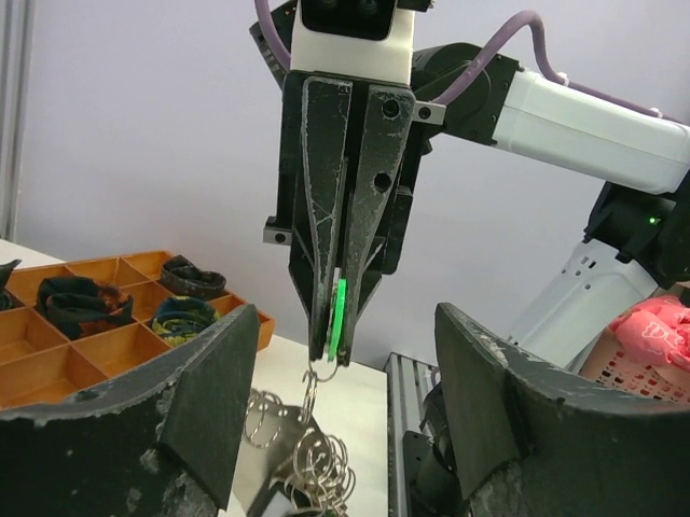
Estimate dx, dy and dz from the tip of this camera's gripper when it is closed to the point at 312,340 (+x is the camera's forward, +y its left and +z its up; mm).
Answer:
(20, 13, -14)

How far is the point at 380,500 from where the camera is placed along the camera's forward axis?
0.457m

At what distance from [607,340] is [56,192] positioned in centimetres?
98.9

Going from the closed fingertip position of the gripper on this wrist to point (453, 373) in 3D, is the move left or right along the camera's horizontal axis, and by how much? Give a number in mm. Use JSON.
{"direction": "right", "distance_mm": 32}

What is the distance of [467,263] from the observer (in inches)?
27.73

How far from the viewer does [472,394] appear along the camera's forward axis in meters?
0.103

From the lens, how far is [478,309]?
2.388ft

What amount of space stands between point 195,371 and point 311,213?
10.5cm

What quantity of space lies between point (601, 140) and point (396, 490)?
1.331ft

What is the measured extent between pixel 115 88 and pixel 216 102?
16.4 cm

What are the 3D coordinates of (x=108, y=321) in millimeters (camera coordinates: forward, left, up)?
(488, 285, -75)

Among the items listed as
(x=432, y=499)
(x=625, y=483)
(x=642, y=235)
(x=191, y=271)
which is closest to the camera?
(x=625, y=483)

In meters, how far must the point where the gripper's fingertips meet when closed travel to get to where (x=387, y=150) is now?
0.079

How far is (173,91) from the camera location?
655mm

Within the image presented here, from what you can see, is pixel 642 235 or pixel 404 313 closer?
pixel 642 235

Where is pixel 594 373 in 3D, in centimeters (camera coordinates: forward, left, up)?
(75.2, -43.8, -20.9)

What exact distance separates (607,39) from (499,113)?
45.0 cm

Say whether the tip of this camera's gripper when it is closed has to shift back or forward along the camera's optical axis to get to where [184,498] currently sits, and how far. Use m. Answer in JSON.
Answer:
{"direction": "back", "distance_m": 0.067}

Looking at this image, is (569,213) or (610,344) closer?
(569,213)

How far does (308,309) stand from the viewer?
0.201 m

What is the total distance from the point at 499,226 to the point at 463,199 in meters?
0.076

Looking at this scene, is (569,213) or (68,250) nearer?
(569,213)

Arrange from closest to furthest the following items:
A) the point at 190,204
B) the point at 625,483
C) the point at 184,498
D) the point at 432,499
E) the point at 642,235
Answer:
the point at 625,483 < the point at 184,498 < the point at 642,235 < the point at 432,499 < the point at 190,204

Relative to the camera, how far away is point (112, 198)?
71.5cm

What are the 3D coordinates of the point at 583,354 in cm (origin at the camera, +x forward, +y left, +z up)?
(72.1, -40.1, -16.8)

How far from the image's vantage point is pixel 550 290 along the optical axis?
16.20 inches

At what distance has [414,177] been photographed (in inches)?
8.89
